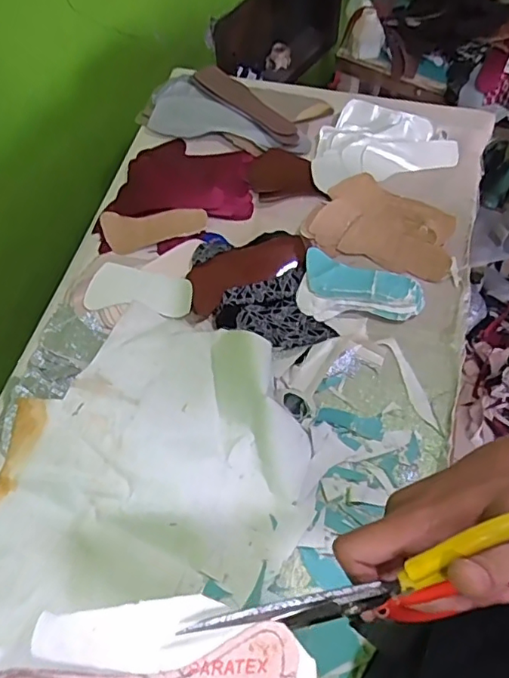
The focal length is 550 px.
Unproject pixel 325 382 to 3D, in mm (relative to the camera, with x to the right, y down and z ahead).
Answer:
(98, 60, 754)

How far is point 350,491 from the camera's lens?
26.33 inches

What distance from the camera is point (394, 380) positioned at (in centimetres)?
75.3

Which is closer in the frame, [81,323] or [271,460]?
[271,460]

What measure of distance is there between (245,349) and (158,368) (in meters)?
0.128

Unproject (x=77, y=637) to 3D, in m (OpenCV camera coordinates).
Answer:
(-0.077, 0.130, 0.237)

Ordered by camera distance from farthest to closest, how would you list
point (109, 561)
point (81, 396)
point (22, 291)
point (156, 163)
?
point (22, 291), point (156, 163), point (81, 396), point (109, 561)

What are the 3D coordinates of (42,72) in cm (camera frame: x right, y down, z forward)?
(-44.5, -56.0, 114.6)

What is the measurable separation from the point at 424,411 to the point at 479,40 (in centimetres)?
92.3

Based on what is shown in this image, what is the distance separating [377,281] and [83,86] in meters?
0.823

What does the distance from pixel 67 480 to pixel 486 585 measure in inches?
21.77

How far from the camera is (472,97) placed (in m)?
1.190

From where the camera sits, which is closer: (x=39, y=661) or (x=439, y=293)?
(x=39, y=661)

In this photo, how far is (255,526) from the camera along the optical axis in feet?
2.147

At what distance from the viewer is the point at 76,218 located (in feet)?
4.689

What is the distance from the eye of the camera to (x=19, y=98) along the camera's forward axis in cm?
117.0

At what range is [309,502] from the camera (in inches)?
25.96

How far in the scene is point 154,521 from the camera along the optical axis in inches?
25.69

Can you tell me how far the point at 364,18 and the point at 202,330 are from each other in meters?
0.844

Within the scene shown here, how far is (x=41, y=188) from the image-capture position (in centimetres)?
132.2

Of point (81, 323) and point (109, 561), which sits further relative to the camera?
point (81, 323)

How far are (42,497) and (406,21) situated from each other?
4.176 feet

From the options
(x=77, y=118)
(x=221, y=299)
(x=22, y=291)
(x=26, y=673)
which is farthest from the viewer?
(x=22, y=291)
